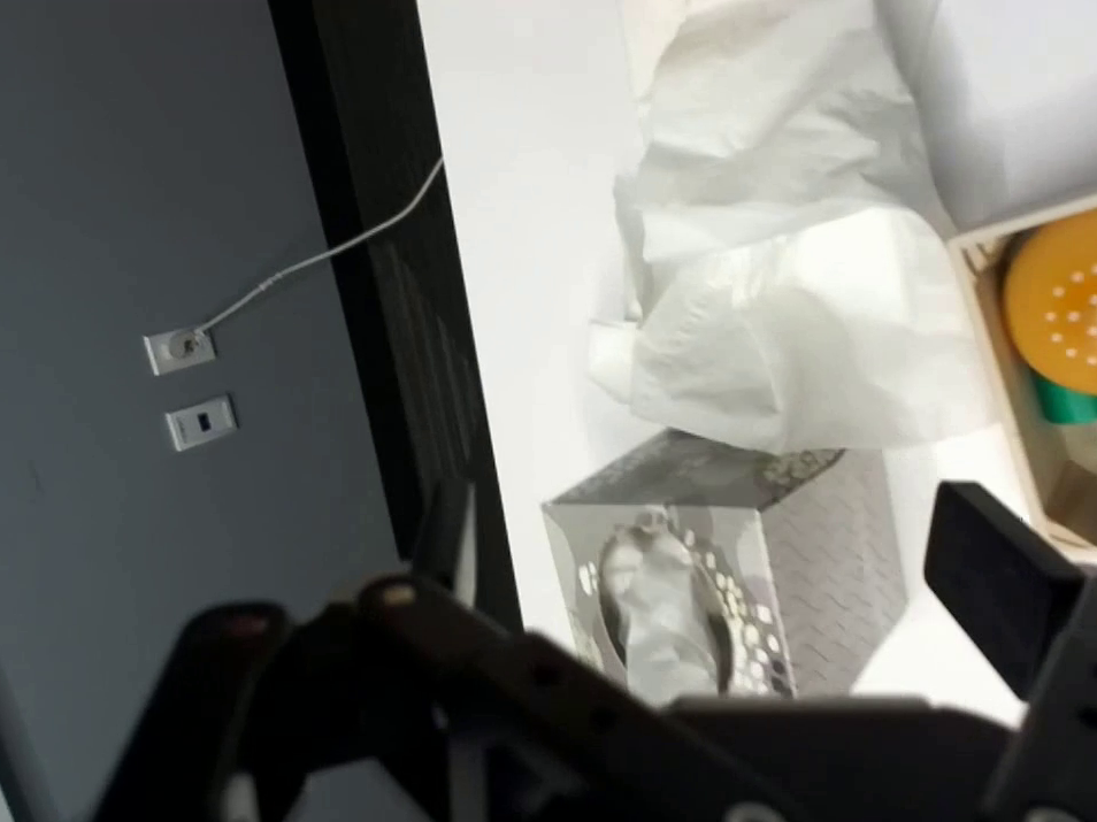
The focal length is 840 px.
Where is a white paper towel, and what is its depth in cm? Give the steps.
Pixel: (800, 348)
Edge pixels: (624, 231), (947, 218)
Size in pixels = sqrt((947 - 624)^2 + (231 - 218)^2) = 323 px
Real size ≈ 15.2 cm
Depth = focal length * real size / size in pixels = 840 * 15.2 / 323 = 39.5 cm
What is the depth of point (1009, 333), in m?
0.327
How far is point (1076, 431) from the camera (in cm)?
34.1
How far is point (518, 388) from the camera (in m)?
0.561
